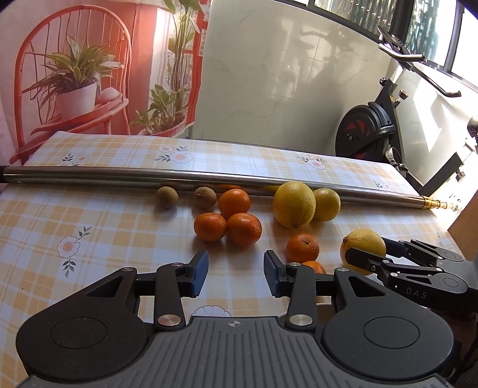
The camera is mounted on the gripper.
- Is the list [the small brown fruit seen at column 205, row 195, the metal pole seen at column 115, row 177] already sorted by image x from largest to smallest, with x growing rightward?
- yes
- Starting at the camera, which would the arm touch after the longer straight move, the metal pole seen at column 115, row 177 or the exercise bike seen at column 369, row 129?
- the exercise bike
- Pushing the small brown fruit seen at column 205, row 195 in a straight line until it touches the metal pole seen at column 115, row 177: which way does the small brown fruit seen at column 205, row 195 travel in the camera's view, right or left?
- left
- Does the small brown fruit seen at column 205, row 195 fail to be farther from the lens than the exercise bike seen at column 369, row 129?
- yes
